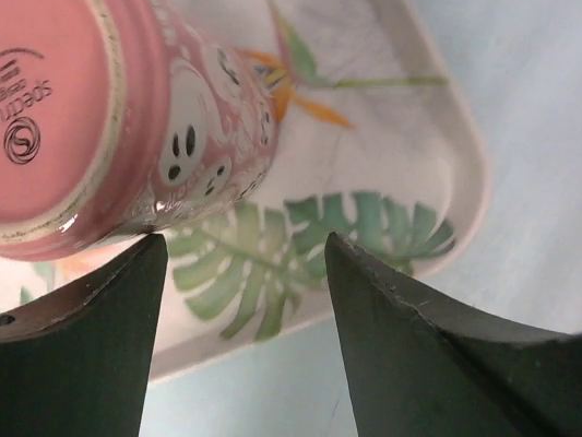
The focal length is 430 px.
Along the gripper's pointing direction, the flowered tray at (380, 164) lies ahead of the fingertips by fifty millimetres.
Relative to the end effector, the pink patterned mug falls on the left.
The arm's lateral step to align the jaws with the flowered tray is sixty millimetres to the right.
